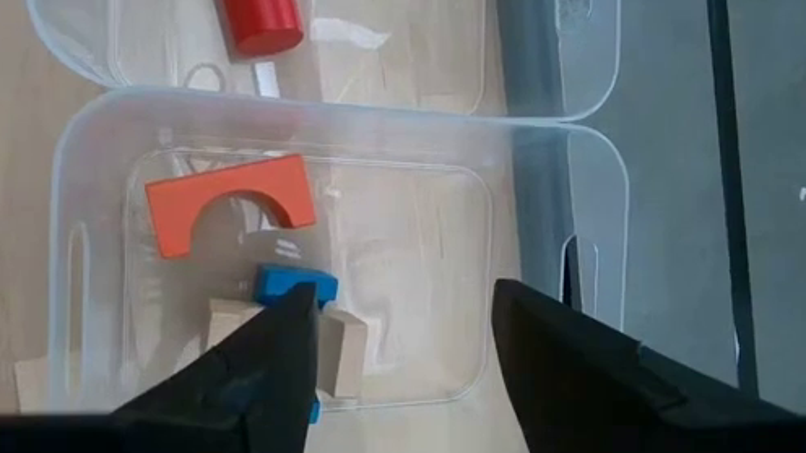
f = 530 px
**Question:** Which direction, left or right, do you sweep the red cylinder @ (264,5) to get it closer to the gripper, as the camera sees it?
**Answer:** right

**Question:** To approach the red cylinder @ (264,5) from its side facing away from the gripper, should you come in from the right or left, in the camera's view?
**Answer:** left

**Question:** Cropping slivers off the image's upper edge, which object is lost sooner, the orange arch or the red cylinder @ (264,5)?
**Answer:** the red cylinder

